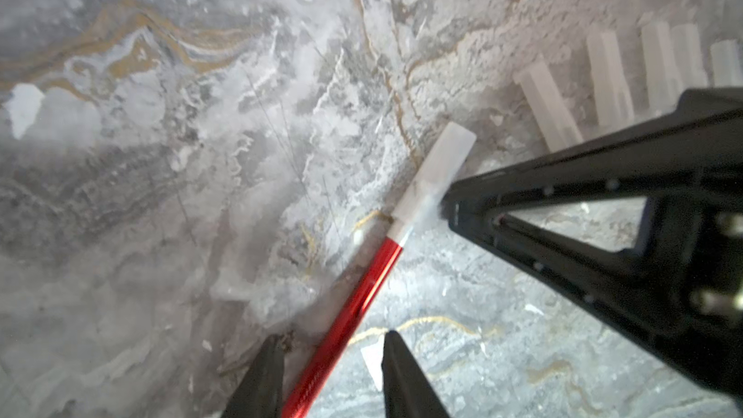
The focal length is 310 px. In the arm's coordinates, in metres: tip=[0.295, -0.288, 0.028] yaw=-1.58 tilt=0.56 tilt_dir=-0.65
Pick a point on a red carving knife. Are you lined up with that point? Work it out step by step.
Red carving knife: pixel (348, 308)
Spot straight below the gripper: (320, 323)
Offset right in the image ~ 0.010 m
Offset up in the image ~ 0.004 m
Image right, in the arm's axes = (cos(yaw), sin(yaw)) = (cos(-1.58), sin(-1.58)) = (-0.009, -1.000)
Image up, in the arm's axes = (-sin(yaw), cos(yaw)) = (1.000, -0.009)
Move = offset right * image right + offset up * image up = 0.010 * (-0.009, -1.000) + 0.004 * (1.000, -0.009) = (0.004, -0.010) m
Goal = tip + move = (0.295, -0.288) + (0.004, -0.010) = (0.299, -0.298) m
Distance to move = sqrt(0.004**2 + (-0.010)**2) = 0.011 m
Lined up (within 0.02 m)? 0.011 < 0.02, so yes
